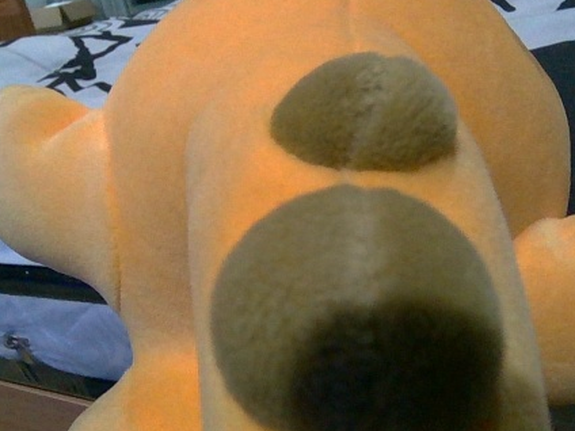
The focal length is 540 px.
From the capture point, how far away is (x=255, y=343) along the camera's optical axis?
8.0cm

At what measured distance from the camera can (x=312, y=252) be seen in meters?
0.080

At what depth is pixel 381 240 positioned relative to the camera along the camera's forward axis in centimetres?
7.9

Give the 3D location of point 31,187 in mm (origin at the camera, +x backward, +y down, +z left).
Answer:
(-127, -7, 61)

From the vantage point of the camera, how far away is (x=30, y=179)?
0.127m

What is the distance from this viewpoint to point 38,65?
0.560 m

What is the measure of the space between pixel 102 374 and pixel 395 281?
256 millimetres

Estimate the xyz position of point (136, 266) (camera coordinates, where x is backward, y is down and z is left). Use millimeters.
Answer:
(-117, 11, 33)

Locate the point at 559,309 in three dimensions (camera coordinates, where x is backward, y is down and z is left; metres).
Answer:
(-0.102, 0.018, -0.051)

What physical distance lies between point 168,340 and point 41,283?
7.74 inches

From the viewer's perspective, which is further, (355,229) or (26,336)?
(26,336)

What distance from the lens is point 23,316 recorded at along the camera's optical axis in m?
0.299

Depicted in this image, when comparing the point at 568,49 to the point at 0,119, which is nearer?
the point at 0,119

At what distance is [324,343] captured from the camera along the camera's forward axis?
0.076m

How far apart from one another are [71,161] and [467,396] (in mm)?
96

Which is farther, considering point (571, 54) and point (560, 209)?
point (571, 54)

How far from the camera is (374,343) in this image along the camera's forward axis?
0.244 ft

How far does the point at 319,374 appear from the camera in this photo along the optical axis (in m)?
0.075

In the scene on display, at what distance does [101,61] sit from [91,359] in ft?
1.222

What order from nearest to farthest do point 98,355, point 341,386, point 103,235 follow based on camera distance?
1. point 341,386
2. point 103,235
3. point 98,355

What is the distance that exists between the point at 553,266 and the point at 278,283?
5.8cm

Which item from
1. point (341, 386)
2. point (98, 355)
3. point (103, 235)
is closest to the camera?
point (341, 386)
